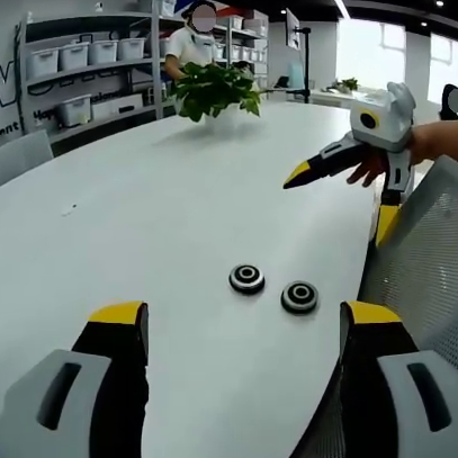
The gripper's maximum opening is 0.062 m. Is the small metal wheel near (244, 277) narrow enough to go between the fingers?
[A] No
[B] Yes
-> [B]
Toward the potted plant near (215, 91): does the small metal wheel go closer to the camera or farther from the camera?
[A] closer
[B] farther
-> [B]
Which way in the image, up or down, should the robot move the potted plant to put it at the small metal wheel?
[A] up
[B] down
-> [B]
